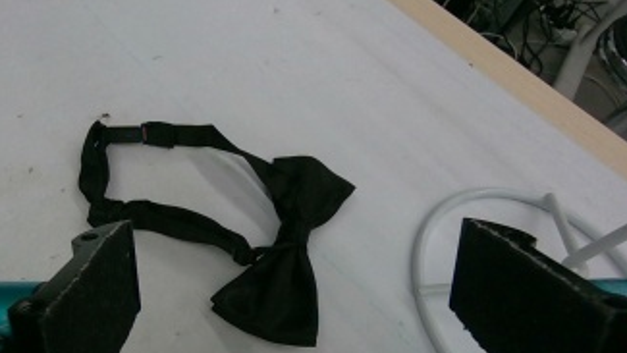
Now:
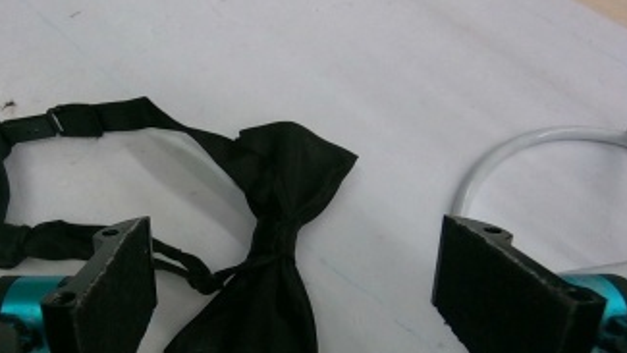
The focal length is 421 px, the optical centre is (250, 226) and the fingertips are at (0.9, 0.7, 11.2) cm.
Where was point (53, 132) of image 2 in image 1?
[139, 139]
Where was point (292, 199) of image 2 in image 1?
[308, 208]
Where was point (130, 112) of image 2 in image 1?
[198, 134]
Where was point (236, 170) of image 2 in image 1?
[272, 184]
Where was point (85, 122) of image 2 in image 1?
[165, 136]
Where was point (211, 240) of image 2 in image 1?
[246, 230]
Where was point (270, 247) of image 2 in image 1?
[292, 236]
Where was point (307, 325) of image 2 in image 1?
[312, 293]
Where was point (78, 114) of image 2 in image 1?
[161, 130]
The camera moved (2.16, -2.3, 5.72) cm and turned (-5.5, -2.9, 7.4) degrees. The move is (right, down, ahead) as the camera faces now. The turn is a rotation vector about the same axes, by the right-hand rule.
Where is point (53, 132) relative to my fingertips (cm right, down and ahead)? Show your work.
Same point in image 1: (139, 139)
Lens distortion: small
Corrected for the turn = (139, 139) rotated by (5.5, 2.9, -7.4) degrees = (146, 111)
Shift in x = 146 − 53 = 93 px
Pixels from centre = 146 − 250 = -104 px
Depth = (focal length × move right − pixels from centre × move ahead) / shift = (421 × 2.16 − (-104) × 5.72) / 93 = (909.36 − (-594.88)) / 93 = 1504.24 / 93 = 16.2 cm
Right of the camera = (x − centre x) × depth / focal length = (53 − 250) × 16.2 / 421 = -7.6 cm
Down from the camera = (y − centre y) × depth / focal length = (132 − 226) × 16.2 / 421 = -3.6 cm
Offset = (right, down, depth) − fingertips = (-7.6, -3.6, 16.2) − (0.9, 0.7, 11.2) = (-8.5, -4.3, 5.0) cm
Between the fingers? no
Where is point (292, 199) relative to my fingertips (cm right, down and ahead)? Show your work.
Same point in image 1: (308, 208)
Lens distortion: small
Corrected for the turn = (308, 208) rotated by (5.5, 2.9, -7.4) degrees = (325, 158)
Shift in y = 158 − 199 = -41 px
Pixels from centre = 158 − 226 = -68 px
Depth = (focal length × move down − pixels from centre × move ahead) / shift = (421 × (-2.3) − (-68) × 5.72) / (-41) = (-968.3 − (-388.96)) / (-41) = -579.34 / (-41) = 14.1 cm
Right of the camera = (x − centre x) × depth / focal length = (292 − 250) × 14.1 / 421 = 1.4 cm
Down from the camera = (y − centre y) × depth / focal length = (199 − 226) × 14.1 / 421 = -0.9 cm
Offset = (right, down, depth) − fingertips = (1.4, -0.9, 14.1) − (0.9, 0.7, 11.2) = (0.5, -1.6, 2.9) cm
Between the fingers? no
